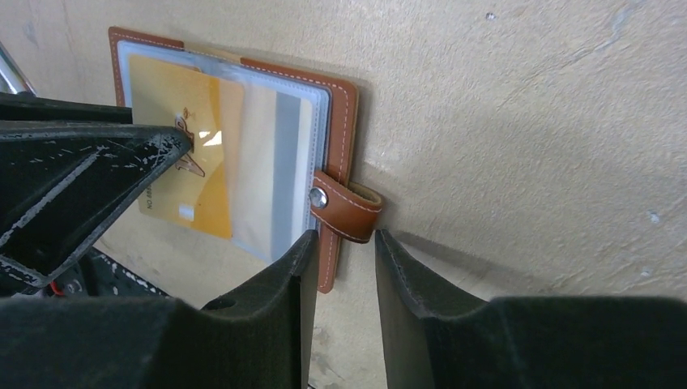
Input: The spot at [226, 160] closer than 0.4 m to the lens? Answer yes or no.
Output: yes
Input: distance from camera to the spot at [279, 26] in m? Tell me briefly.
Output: 0.14 m from the camera.
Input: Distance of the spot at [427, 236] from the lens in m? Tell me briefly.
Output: 0.15 m or so.
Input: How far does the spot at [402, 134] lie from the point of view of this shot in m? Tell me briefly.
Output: Looks like 0.14 m.
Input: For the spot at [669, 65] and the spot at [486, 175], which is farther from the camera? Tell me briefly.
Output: The spot at [486, 175] is the farther one.
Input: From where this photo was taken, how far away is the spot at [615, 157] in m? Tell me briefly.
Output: About 0.11 m from the camera.
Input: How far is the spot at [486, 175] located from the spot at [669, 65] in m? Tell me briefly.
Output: ~0.06 m
